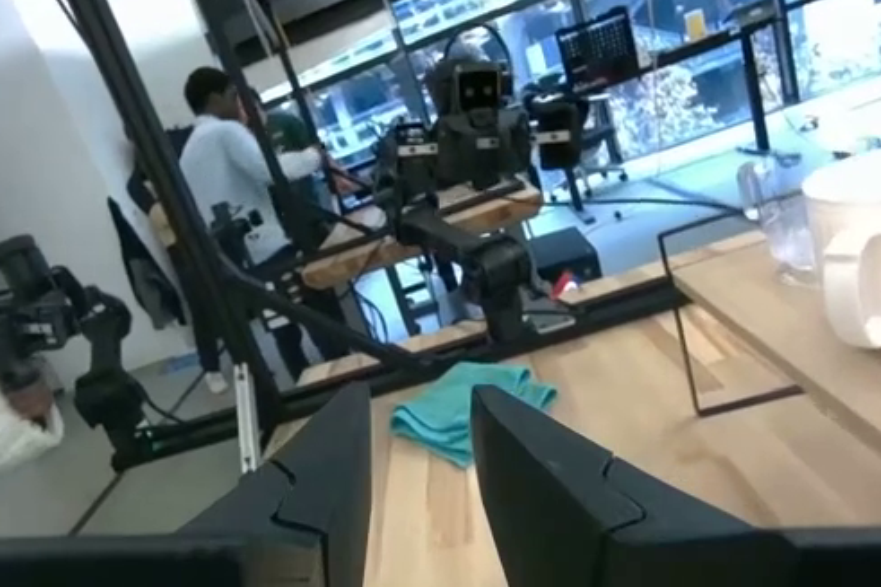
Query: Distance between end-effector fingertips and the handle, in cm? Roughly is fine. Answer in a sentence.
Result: Distance from the claw tips to the handle is estimated at 28 cm.
